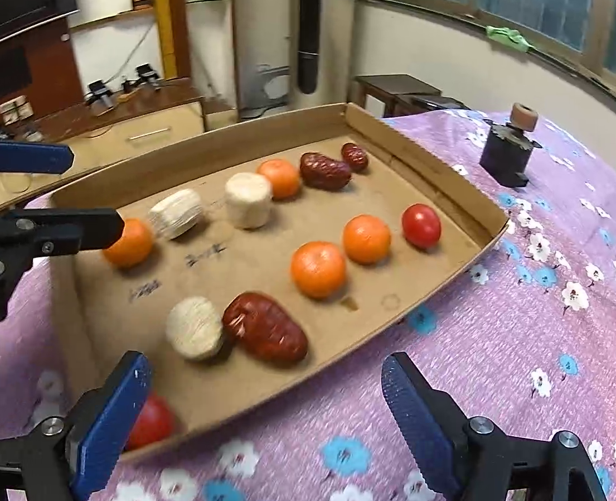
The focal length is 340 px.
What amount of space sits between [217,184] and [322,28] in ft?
5.655

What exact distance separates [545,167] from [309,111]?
360 millimetres

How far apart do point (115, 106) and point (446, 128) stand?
1.715 meters

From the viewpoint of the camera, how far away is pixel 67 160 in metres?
0.162

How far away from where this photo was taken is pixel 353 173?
12.08 inches

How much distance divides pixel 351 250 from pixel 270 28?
203.7cm

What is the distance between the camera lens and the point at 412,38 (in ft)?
4.829

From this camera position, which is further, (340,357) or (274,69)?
(274,69)

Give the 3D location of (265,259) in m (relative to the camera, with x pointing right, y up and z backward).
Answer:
(-0.028, -0.006, -0.227)

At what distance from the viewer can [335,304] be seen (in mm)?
211

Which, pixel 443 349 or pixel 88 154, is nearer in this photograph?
pixel 443 349

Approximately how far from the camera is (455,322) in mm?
213

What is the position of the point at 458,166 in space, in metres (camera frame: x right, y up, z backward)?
(0.159, 0.087, -0.328)

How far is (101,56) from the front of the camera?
1.438 m

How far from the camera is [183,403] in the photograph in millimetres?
157

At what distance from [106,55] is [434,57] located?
5.706ft

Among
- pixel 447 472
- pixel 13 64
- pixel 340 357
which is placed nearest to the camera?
pixel 447 472

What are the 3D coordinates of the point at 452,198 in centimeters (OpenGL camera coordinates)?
(12.4, 4.5, -27.4)

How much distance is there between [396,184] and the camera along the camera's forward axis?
304 millimetres

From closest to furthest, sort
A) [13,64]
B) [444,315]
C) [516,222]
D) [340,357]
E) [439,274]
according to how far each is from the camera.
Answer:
[340,357]
[444,315]
[439,274]
[516,222]
[13,64]

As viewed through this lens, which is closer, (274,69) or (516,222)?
(516,222)

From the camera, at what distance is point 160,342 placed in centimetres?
17.7

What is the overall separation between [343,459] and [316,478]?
0.017m
